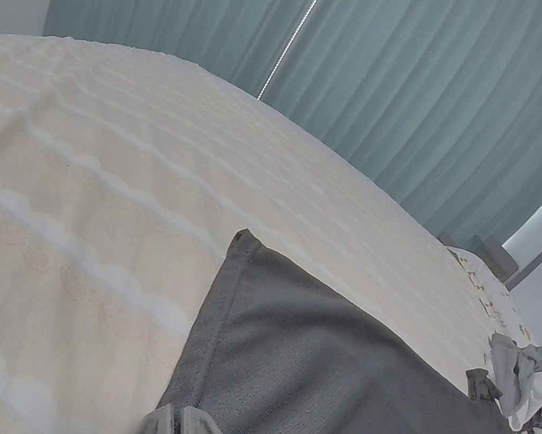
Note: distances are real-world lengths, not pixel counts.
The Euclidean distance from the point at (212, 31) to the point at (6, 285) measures 1.65 meters.
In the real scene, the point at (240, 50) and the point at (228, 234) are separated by 1.47 meters, point to point.
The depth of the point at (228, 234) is 0.22 meters.
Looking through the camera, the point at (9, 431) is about 0.05 meters away.
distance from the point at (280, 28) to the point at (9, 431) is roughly 1.66 meters
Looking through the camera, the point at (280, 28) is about 1.34 meters away.
